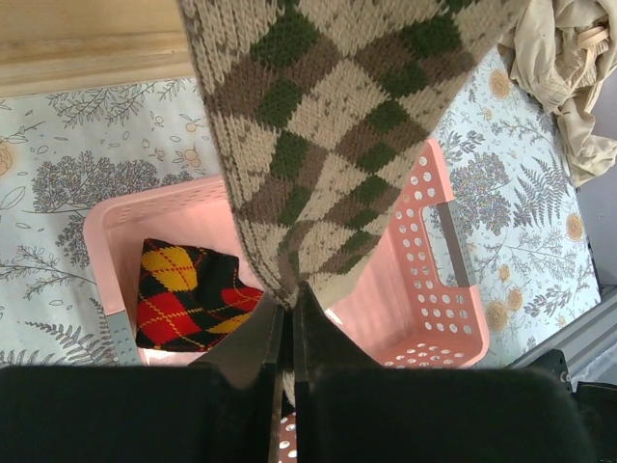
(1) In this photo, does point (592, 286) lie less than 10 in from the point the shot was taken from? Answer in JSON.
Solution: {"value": false}
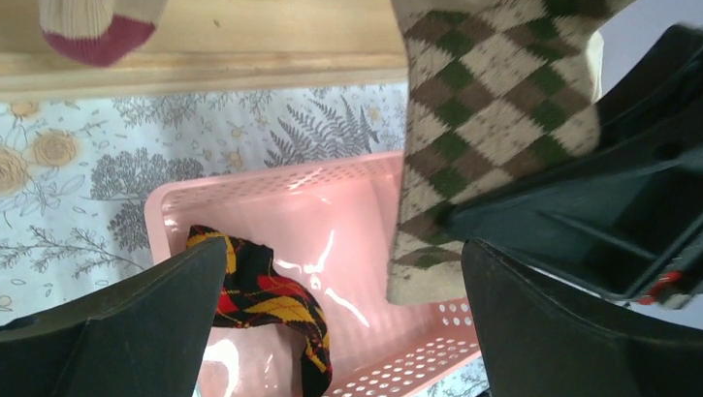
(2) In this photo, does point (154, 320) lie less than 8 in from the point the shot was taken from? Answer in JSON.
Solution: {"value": true}
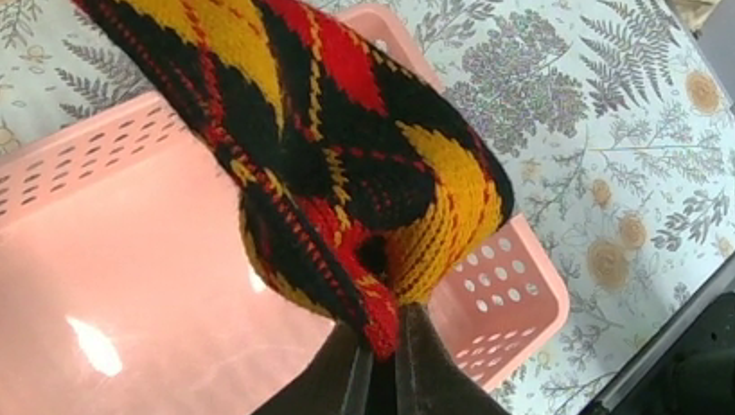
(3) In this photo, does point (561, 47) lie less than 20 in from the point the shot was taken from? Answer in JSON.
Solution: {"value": false}
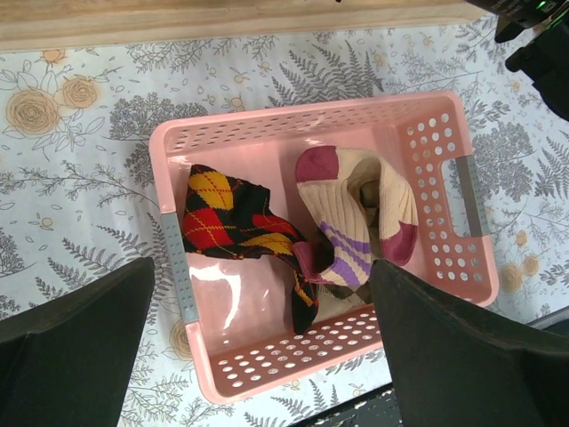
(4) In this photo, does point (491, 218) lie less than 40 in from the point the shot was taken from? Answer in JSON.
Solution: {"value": true}
